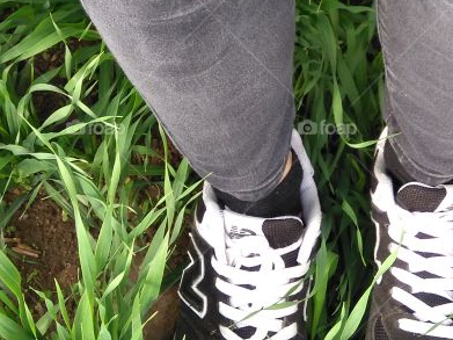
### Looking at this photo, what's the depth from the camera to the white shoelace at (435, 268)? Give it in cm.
83.1

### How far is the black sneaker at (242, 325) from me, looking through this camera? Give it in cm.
82.3

